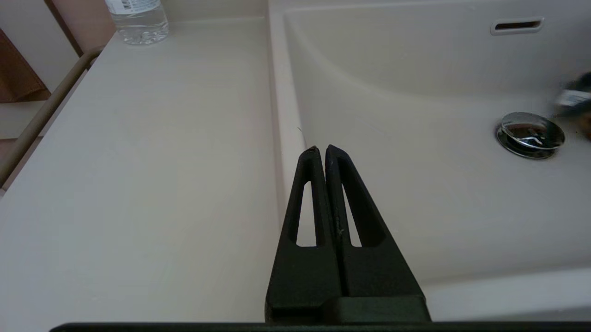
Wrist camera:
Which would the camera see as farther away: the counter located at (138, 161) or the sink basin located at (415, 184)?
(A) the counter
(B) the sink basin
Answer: (B)
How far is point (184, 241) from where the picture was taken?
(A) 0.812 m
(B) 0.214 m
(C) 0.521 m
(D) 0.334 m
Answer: (B)
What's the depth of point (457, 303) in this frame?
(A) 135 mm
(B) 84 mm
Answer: (A)
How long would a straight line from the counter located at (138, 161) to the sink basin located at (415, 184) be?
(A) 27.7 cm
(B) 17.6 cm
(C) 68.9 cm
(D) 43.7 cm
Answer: (A)
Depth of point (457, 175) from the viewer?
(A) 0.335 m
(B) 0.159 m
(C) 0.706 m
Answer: (A)
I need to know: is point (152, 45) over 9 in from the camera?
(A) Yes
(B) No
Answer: (A)
